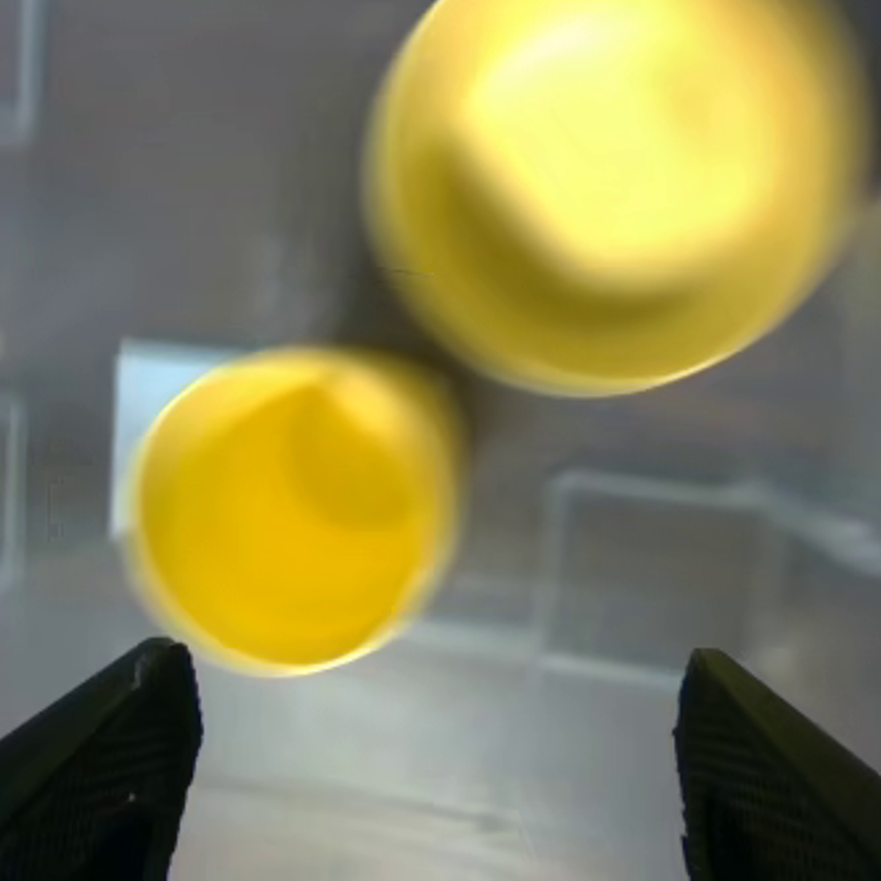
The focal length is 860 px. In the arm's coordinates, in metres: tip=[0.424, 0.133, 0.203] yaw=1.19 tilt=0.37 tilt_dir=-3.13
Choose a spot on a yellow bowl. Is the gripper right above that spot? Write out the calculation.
Yellow bowl: at (612, 152)
Where the gripper would land: (518, 450)
Error right in the image ≈ 0.029 m
Error up in the image ≈ 0.097 m
Image right, in the arm's axes = (cos(yaw), sin(yaw)) = (cos(1.19), sin(1.19)) = (0.372, 0.928)
Image up, in the arm's axes = (-sin(yaw), cos(yaw)) = (-0.928, 0.372)
Move = error right · image right + error up · image up = 0.029 · (0.372, 0.928) + 0.097 · (-0.928, 0.372) = (-0.079, 0.063) m
Goal = tip + move = (0.424, 0.133) + (-0.079, 0.063) = (0.345, 0.196) m
Length of the move = √((-0.079)² + 0.063²) = 0.101 m
Lined up (within 0.02 m)? 0.101 ≥ 0.02, so no
